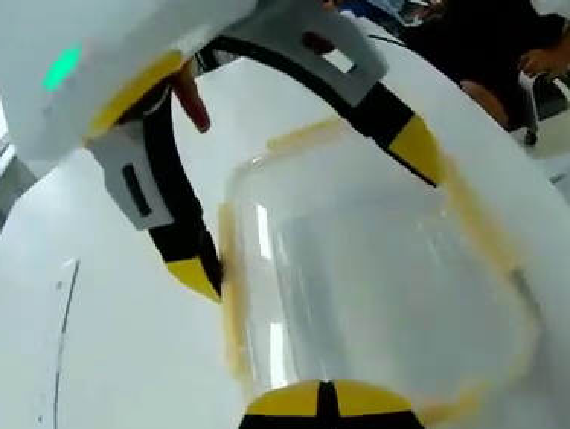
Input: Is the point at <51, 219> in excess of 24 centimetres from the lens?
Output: yes
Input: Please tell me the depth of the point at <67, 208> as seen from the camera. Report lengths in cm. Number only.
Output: 55.1
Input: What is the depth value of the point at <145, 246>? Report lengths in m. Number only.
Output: 0.364
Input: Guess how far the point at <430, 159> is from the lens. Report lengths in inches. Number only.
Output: 5.4
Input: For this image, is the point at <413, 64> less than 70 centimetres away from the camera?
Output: yes
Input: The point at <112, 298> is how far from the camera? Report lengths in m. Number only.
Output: 0.333
